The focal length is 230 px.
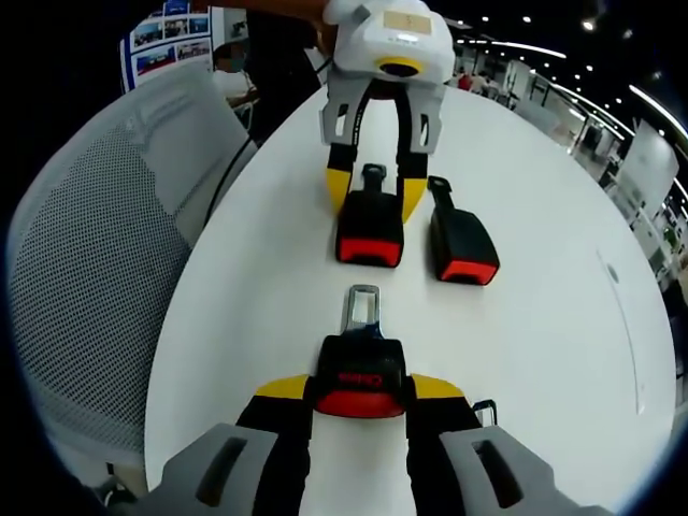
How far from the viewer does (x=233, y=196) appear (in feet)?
0.784

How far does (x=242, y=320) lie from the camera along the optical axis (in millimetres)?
153

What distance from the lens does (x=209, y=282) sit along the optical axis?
170 mm

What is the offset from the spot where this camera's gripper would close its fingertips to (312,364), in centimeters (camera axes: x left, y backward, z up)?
(3.0, -1.2, -0.3)

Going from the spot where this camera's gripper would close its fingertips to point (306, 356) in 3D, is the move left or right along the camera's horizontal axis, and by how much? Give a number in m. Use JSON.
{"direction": "left", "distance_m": 0.033}

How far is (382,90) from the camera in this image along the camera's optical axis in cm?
15.8

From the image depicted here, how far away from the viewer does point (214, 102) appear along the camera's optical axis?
0.726ft

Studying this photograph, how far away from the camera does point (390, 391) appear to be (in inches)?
4.00

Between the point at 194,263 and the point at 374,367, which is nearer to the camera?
the point at 374,367

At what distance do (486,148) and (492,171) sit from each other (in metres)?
0.115

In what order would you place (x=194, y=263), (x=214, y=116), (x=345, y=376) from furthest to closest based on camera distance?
(x=214, y=116) → (x=194, y=263) → (x=345, y=376)

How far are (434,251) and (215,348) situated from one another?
19.2 cm

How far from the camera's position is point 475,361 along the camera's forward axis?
0.138 meters

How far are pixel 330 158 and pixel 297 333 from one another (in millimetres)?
139

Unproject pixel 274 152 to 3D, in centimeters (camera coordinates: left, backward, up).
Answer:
(11.7, -30.4, 17.4)

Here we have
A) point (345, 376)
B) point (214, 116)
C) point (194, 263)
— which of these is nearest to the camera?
point (345, 376)

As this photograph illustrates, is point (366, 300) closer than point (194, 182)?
Yes

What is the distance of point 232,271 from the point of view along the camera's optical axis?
0.582 ft

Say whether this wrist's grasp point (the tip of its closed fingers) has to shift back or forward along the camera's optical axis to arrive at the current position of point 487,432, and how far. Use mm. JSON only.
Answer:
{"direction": "back", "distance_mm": 78}

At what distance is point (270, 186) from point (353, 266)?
0.150 metres

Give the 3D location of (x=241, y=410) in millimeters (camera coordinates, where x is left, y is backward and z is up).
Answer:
(72, -115, -94)

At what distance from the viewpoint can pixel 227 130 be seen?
0.871ft

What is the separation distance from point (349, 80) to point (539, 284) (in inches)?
10.12

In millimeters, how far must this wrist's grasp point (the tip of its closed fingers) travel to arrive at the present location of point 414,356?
42

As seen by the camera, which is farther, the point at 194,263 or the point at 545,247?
the point at 545,247

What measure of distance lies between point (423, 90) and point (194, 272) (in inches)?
10.01

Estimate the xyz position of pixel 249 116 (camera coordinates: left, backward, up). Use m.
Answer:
(0.744, -1.289, 1.096)
